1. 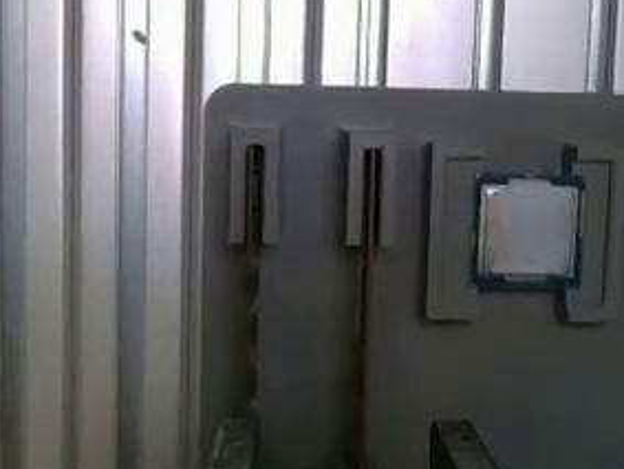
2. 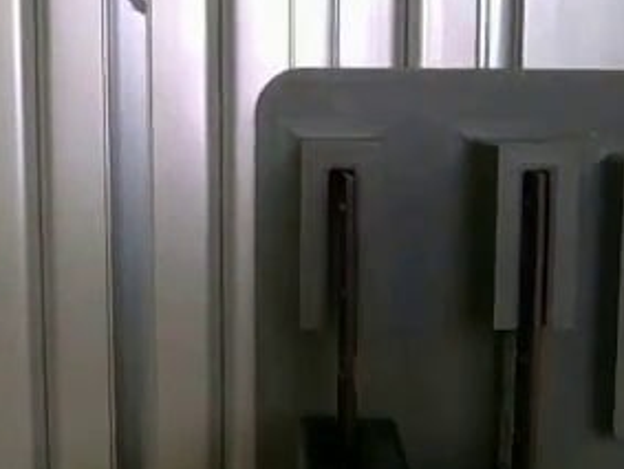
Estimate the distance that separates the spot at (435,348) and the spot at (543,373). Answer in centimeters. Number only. 2.3
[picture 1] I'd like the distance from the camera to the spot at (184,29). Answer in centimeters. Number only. 28.5
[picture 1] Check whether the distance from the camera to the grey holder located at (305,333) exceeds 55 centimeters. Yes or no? no
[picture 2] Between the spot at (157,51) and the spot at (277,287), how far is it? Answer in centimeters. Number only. 5.6
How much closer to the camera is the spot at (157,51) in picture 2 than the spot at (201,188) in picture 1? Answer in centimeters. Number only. 11.0
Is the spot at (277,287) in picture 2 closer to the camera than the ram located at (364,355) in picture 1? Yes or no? yes
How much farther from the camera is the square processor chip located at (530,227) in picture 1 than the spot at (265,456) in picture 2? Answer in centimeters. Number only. 9.6
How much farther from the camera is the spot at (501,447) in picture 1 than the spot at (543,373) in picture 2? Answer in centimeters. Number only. 12.0
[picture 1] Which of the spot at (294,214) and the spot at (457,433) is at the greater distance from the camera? spot at (294,214)
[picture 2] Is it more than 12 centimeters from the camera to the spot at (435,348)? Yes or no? yes
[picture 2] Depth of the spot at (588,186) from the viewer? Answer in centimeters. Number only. 17.7
